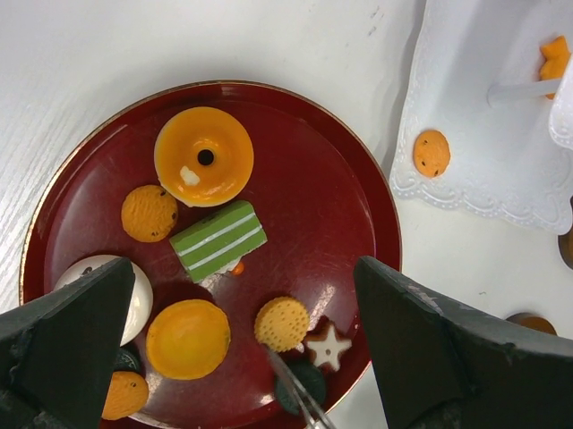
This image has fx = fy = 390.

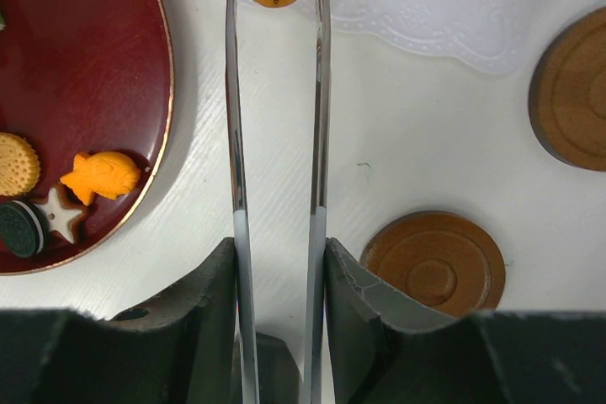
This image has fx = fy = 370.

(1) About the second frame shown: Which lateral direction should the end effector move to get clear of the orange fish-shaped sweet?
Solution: Right
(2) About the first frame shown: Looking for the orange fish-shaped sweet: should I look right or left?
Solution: Right
